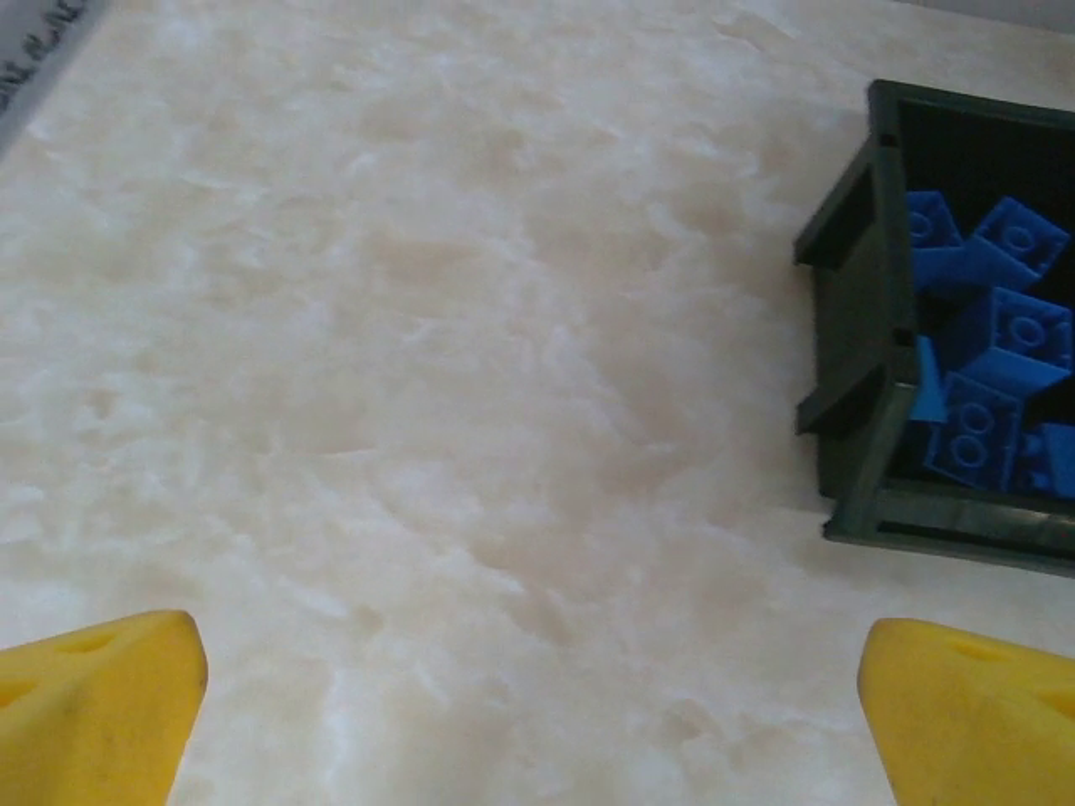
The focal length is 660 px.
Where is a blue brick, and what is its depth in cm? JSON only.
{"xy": [1010, 343], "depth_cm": 26.4}
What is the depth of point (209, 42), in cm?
36.6
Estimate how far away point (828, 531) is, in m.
0.24
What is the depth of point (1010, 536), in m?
0.24
